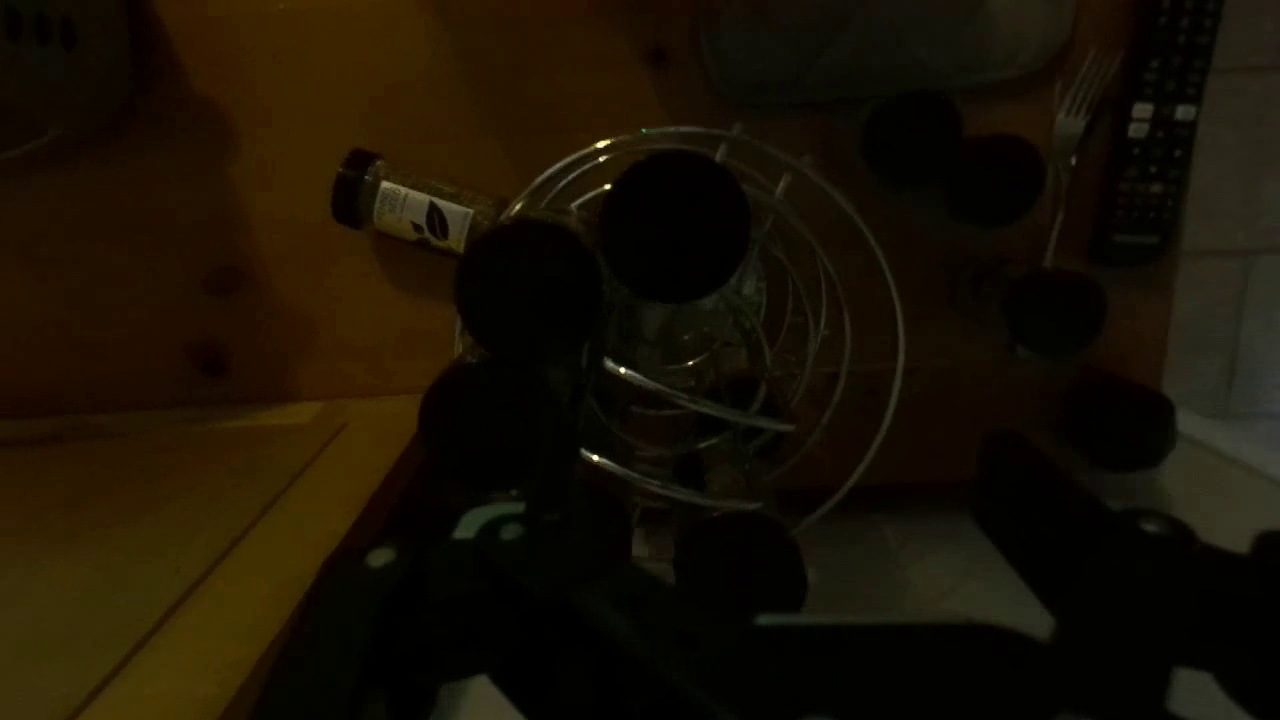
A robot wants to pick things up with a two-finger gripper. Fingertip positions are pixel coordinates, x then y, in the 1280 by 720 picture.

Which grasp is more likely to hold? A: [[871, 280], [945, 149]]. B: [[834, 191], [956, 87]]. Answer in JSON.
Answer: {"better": "B", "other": "finger_hits_object"}

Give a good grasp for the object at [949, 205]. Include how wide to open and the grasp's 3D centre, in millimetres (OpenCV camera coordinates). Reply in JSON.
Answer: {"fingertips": [[900, 215], [963, 105]], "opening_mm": 61, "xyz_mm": [147, -105, 377]}

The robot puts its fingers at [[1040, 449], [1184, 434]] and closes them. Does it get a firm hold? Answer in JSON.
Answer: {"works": true}

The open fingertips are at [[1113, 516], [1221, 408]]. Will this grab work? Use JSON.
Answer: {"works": false, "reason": "misses"}

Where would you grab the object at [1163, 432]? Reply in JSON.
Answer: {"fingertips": [[1073, 472], [1153, 370]]}

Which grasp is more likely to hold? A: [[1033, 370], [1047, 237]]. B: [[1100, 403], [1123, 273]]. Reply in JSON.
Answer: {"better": "A", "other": "misses"}

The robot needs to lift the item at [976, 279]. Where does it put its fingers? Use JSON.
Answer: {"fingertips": [[1000, 362], [1063, 245]]}

